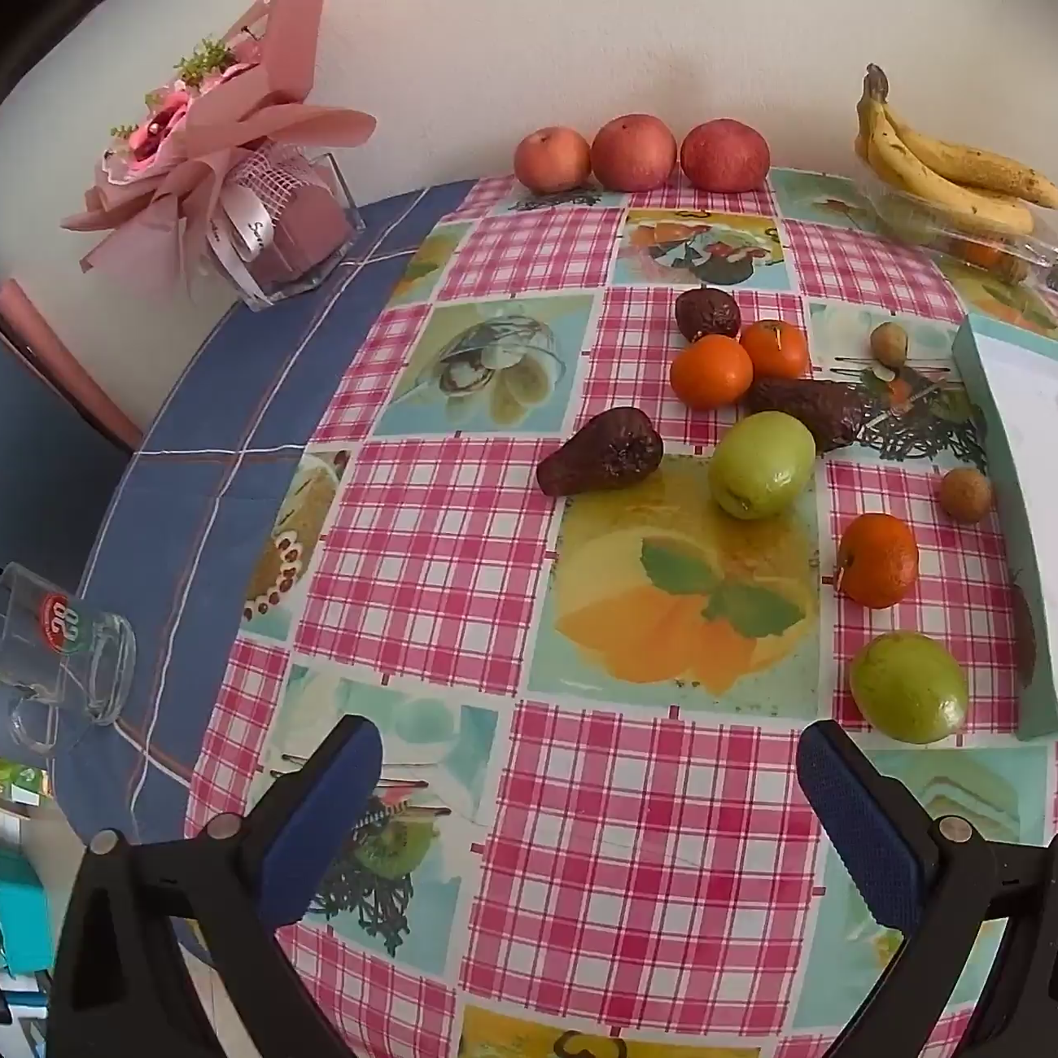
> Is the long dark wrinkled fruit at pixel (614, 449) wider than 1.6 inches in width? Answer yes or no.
no
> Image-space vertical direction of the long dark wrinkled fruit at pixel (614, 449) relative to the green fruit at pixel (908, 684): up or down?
up
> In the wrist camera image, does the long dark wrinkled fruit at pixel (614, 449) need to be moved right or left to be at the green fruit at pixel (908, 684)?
right
